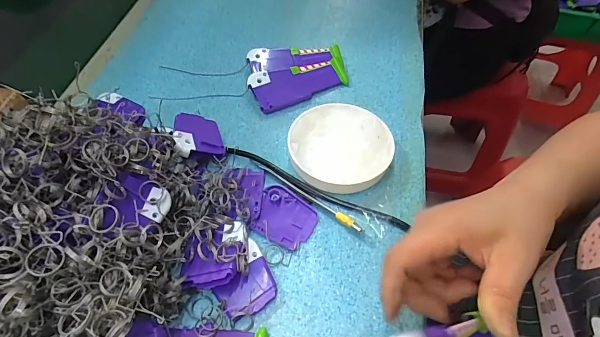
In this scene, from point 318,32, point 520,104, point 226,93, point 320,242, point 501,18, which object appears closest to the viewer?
point 320,242

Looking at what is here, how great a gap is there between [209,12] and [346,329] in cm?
47.5

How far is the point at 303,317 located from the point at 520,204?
18.4 cm

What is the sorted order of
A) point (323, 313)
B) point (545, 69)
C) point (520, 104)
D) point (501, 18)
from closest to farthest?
point (323, 313) → point (501, 18) → point (520, 104) → point (545, 69)

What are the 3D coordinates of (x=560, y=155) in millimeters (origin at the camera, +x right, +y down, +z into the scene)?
(216, -10, 307)

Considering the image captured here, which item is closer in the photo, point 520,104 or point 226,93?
point 226,93

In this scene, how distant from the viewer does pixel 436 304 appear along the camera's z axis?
254 mm

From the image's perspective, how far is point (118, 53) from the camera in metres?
0.497

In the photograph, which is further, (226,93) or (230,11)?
(230,11)

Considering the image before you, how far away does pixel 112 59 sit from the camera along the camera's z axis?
0.490 meters

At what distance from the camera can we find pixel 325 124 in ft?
1.313

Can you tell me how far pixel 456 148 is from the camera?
125.8 cm

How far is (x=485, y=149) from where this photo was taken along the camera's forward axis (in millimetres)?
960

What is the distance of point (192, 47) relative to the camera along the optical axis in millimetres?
511

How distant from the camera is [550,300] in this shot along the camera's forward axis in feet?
0.915

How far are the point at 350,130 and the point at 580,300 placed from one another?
0.781 ft

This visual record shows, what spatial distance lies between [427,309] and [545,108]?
3.811 ft

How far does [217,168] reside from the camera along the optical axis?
39.2 cm

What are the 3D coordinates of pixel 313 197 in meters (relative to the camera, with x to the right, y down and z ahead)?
(0.013, 0.029, 0.361)

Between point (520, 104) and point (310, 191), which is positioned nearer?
point (310, 191)

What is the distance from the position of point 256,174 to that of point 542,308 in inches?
10.68

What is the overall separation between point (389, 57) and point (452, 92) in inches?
14.90

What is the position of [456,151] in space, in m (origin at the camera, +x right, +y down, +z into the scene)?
(0.530, -0.058, 1.246)
